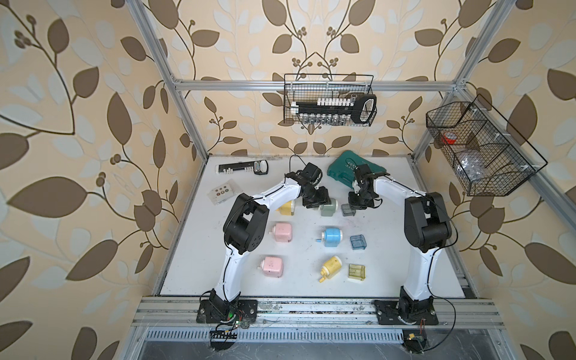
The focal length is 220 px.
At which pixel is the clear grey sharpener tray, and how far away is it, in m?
(347, 212), 1.000 m
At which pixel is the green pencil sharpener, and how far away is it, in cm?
(327, 210), 95.6 cm
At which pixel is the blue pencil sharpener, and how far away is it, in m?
(331, 237), 0.850 m
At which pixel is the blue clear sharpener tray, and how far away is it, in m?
(358, 242), 0.920 m
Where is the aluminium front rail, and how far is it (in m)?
(161, 313), 0.764 m
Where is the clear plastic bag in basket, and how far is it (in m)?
(471, 165), 0.712 m
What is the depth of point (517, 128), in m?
0.67
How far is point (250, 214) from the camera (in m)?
0.60
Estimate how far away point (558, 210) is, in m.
0.55
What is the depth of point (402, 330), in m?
0.72
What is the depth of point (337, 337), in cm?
71.2
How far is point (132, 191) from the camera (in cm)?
73.8
